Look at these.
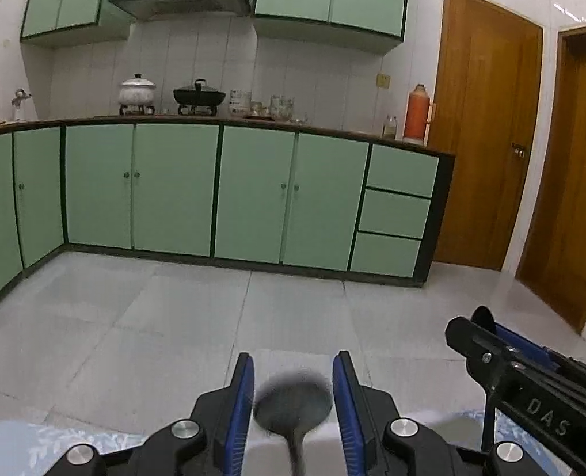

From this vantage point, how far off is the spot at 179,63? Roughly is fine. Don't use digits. two thousand seventeen millimetres
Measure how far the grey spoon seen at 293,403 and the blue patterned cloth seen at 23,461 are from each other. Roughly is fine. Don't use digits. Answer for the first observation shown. two hundred seventy-three millimetres
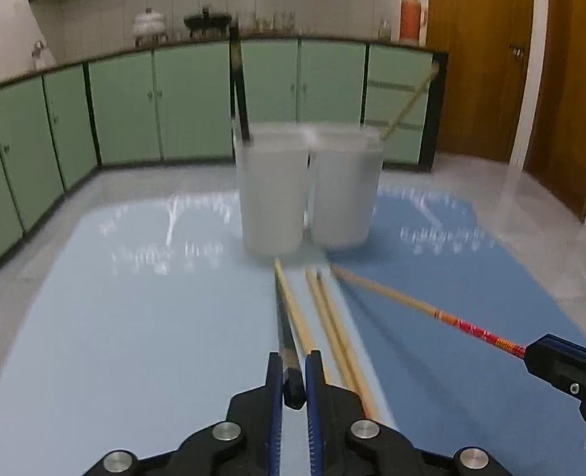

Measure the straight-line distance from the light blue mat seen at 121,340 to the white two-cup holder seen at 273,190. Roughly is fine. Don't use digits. one hundred ninety-nine millimetres
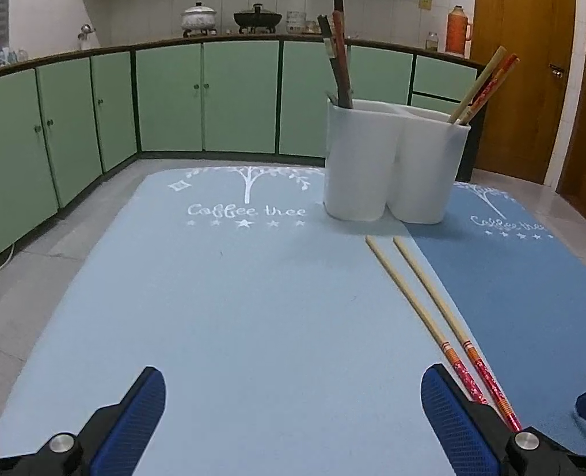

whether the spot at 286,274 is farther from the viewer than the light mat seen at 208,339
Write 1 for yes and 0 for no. 1
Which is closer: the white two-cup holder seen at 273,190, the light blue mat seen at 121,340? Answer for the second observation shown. the light blue mat
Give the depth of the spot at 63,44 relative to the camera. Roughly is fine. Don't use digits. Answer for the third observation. one thousand seven hundred thirty-one millimetres
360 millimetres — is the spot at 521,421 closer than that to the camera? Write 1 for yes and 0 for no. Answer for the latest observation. 1
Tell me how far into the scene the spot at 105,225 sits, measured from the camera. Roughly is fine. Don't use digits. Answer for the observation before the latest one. four hundred thirty millimetres
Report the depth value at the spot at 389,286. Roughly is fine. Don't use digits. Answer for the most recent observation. two hundred eighty-four millimetres
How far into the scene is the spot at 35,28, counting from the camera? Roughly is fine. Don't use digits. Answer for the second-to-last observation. one thousand six hundred sixty-three millimetres
